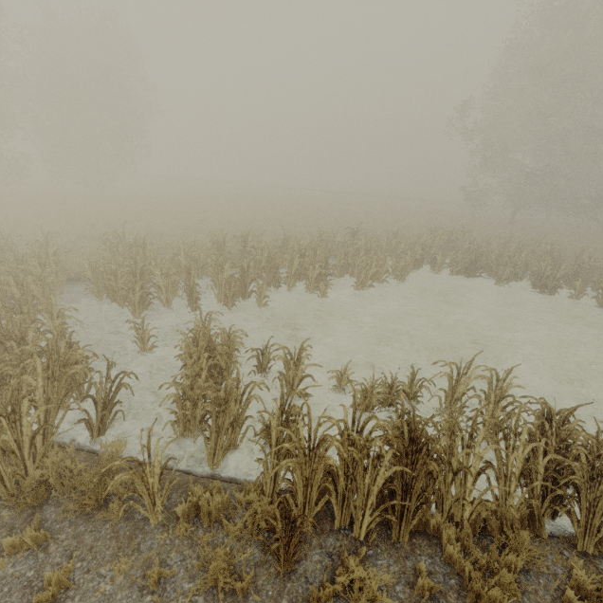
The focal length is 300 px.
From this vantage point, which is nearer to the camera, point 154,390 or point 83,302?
point 154,390

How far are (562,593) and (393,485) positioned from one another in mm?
2359

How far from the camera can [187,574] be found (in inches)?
143

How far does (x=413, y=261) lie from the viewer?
15.0 m

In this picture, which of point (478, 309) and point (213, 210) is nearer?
point (478, 309)

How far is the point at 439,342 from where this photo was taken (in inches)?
412

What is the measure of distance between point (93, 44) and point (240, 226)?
29.5m

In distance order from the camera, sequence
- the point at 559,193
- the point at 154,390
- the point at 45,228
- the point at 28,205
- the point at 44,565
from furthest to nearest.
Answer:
the point at 559,193 → the point at 28,205 → the point at 45,228 → the point at 154,390 → the point at 44,565

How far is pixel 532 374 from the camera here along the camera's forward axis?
915 centimetres

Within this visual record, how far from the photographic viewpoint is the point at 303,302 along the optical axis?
39.9ft

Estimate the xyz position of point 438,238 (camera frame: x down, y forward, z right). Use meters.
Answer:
(-3.54, 16.98, 7.68)

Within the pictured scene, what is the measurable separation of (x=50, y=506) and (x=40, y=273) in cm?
692

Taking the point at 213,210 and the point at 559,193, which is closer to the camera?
the point at 213,210

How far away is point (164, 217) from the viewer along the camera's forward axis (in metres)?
21.6

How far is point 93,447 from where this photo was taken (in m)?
5.47

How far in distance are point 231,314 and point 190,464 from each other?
585 cm

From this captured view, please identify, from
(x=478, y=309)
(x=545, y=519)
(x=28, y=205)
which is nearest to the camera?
(x=545, y=519)

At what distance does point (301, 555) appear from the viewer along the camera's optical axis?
388 centimetres

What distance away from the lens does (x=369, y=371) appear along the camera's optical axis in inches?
345
